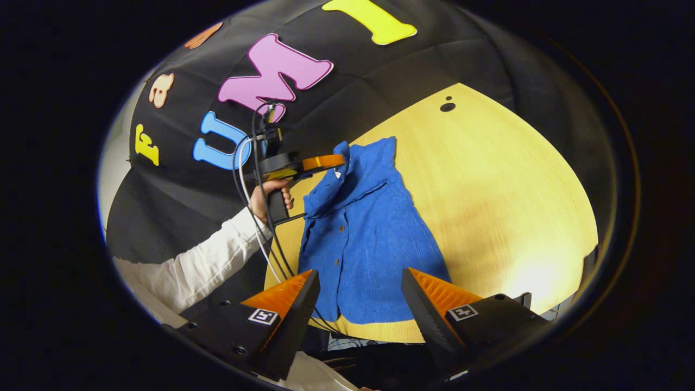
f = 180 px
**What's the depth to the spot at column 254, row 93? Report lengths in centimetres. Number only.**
41.8

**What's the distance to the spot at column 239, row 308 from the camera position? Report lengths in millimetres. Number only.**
62

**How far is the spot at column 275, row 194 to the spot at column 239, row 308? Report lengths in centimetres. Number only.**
28.9

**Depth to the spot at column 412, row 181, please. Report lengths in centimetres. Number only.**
39.4

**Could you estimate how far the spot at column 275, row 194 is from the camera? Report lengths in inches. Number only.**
12.8

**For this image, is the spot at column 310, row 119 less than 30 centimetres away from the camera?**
nope

